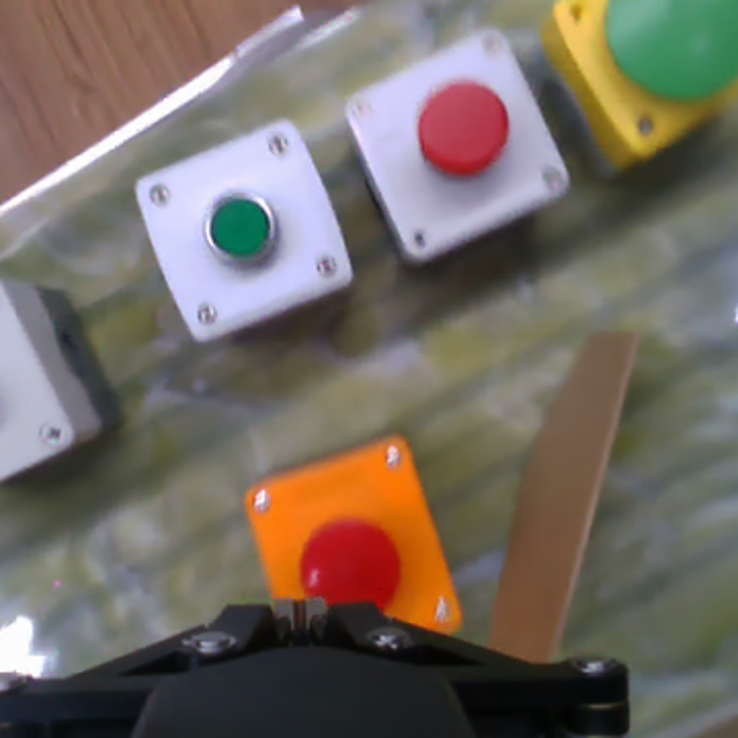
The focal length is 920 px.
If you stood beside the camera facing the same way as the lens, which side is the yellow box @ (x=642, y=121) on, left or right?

right

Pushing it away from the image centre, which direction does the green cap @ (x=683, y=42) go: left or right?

right

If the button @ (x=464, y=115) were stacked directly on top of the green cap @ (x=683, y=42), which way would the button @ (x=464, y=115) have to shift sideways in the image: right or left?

right

